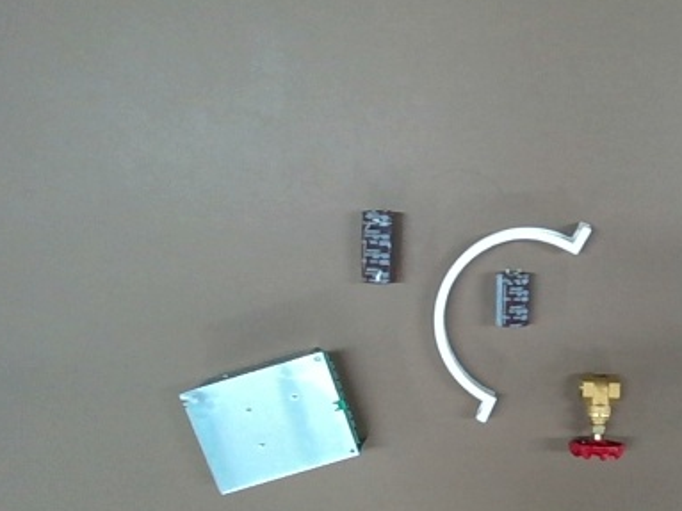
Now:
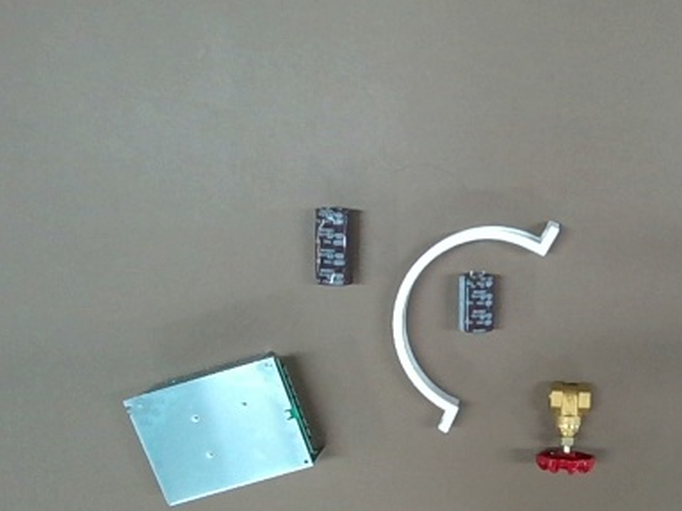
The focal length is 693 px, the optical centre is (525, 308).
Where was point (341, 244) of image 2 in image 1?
[386, 245]
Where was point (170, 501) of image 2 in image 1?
[222, 490]
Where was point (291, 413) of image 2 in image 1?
[338, 405]
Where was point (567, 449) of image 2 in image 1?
[598, 437]
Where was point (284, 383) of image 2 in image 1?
[331, 377]
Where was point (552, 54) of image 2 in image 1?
[584, 66]
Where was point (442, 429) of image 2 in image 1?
[480, 420]
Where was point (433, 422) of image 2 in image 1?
[471, 413]
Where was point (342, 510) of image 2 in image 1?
[384, 498]
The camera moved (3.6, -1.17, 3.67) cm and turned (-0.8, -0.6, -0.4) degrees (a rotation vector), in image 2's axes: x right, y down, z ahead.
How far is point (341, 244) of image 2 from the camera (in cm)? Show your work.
In image 1: (386, 245)
Lens distortion: small
Without the rotation = (386, 245) rotated by (0.8, 0.6, 0.4) degrees = (394, 234)
Parallax in x = 394 - 341 = 53 px
Pixels from centre = 394 - 525 = -131 px
Depth = (focal length · move right - pixels from centre · move ahead) / parallax = (693 · 3.6 - (-131) · 3.67) / 53 = (2494.8 - (-480.77)) / 53 = 2975.57 / 53 = 56.1 cm
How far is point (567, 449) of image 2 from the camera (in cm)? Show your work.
In image 1: (598, 437)
Lens distortion: small
Without the rotation = (598, 437) rotated by (0.8, 0.6, 0.4) degrees = (604, 428)
Parallax in x = 604 - 567 = 37 px
Pixels from centre = 604 - 525 = 79 px
Depth = (focal length · move right - pixels from centre · move ahead) / parallax = (693 · 3.6 - 79 · 3.67) / 37 = (2494.8 - 289.93) / 37 = 2204.87 / 37 = 59.6 cm
